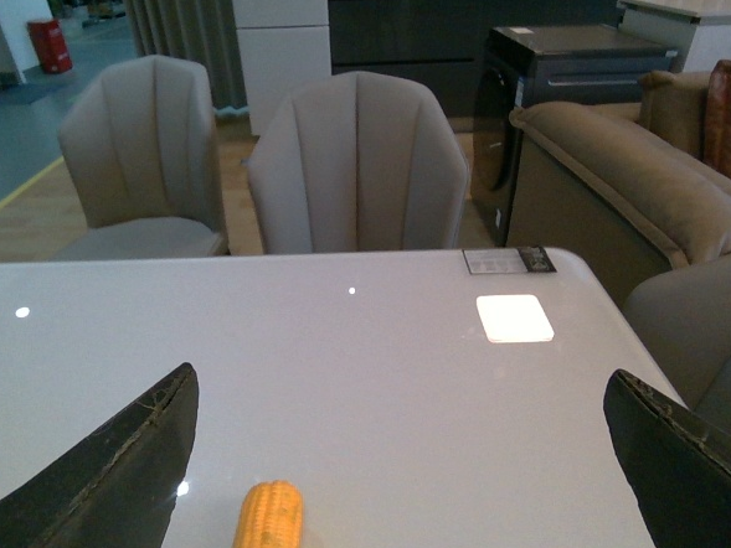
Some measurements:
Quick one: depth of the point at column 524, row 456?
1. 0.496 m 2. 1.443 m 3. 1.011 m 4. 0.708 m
1
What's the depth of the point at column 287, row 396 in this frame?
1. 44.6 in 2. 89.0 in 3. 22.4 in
3
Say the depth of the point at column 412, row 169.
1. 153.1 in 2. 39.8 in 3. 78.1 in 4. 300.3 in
2
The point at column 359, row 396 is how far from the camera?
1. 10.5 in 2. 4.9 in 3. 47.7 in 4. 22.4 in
4
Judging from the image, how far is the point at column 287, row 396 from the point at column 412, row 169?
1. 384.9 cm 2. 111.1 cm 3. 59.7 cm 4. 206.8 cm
3
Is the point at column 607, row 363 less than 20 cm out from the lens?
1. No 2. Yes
1
